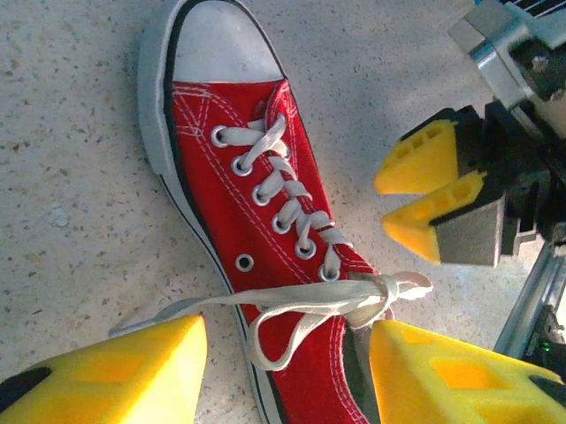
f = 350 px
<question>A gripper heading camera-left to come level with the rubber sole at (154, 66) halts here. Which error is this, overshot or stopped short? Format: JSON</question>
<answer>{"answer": "stopped short"}</answer>
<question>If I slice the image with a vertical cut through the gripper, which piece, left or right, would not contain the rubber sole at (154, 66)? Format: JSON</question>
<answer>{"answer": "right"}</answer>
